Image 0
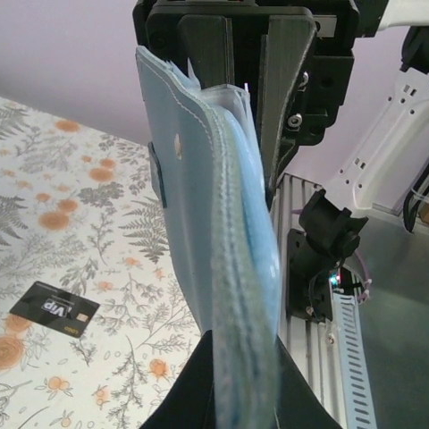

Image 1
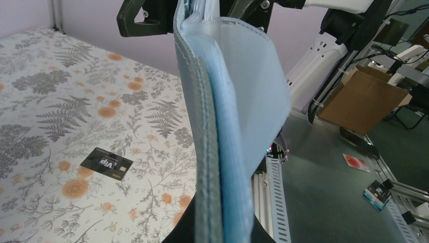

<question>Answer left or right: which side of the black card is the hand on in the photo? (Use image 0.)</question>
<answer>right</answer>
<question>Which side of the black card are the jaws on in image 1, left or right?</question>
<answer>right</answer>
